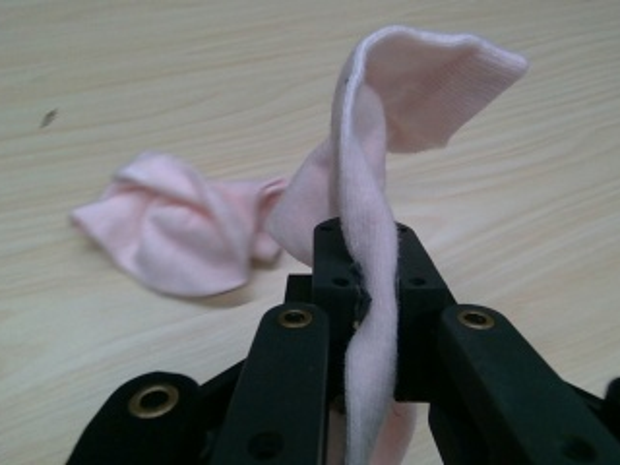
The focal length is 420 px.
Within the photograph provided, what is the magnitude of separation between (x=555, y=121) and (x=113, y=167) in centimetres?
29.0

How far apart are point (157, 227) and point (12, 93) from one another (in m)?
0.150

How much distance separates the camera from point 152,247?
0.201 meters

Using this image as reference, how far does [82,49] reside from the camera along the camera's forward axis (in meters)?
0.294

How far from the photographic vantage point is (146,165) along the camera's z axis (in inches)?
8.58

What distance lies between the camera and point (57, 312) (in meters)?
0.190

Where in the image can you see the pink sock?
[369,194]

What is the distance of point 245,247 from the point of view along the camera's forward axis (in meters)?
0.205

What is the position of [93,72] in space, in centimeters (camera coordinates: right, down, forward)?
(-14.2, -10.6, 28.1)

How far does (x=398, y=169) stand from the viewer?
9.87 inches

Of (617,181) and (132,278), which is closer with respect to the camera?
(132,278)

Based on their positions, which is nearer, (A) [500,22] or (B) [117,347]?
(B) [117,347]

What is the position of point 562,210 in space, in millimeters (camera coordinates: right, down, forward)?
(150, -13, 243)

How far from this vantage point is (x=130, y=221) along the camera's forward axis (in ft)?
0.689

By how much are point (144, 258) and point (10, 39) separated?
0.215 m

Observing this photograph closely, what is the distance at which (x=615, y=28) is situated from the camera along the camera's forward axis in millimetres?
370

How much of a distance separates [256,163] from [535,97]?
21.3 centimetres
